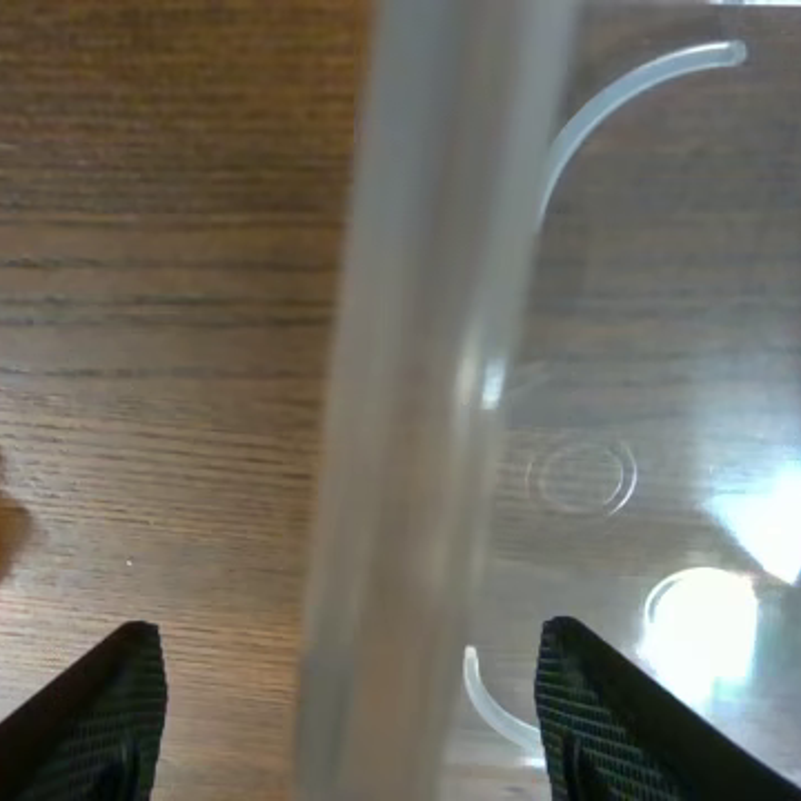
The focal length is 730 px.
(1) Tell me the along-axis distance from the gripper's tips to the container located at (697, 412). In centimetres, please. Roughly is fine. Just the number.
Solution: 5
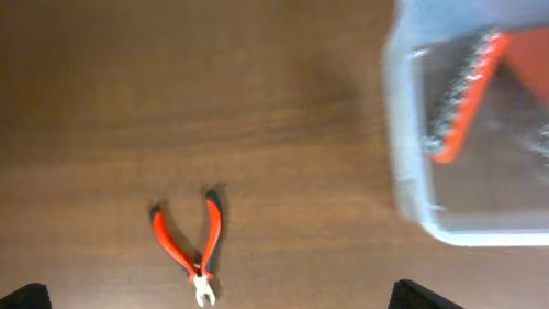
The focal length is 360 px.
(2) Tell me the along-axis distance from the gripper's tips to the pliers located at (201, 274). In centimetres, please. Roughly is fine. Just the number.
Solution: 20
